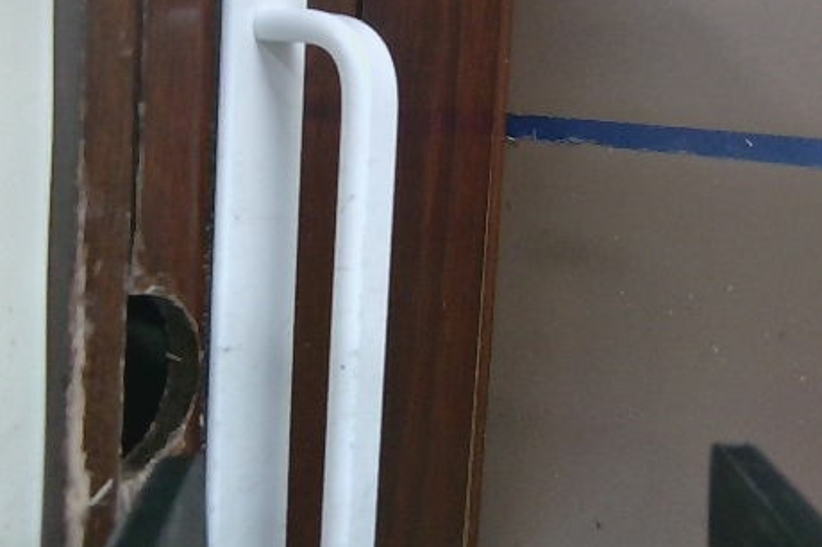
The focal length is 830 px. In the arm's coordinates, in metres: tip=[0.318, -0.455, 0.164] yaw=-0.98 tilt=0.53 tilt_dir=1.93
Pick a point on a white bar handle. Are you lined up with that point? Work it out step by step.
White bar handle: pixel (351, 322)
Where the gripper would land: (655, 318)
Offset right in the picture: about -0.026 m
Offset up in the picture: about 0.024 m
Picture right, in the arm's axes = (cos(yaw), sin(yaw)) = (cos(-0.98), sin(-0.98)) = (0.557, -0.830)
Picture up, in the arm's axes = (-sin(yaw), cos(yaw)) = (0.830, 0.557)
Move = offset right * picture right + offset up * picture up = -0.026 * (0.557, -0.830) + 0.024 * (0.830, 0.557) = (0.005, 0.035) m
Goal = tip + move = (0.318, -0.455) + (0.005, 0.035) = (0.323, -0.420) m
Distance to move = sqrt(0.005^2 + 0.035^2) = 0.035 m
Lined up (within 0.02 m)? 0.035 >= 0.02, so no
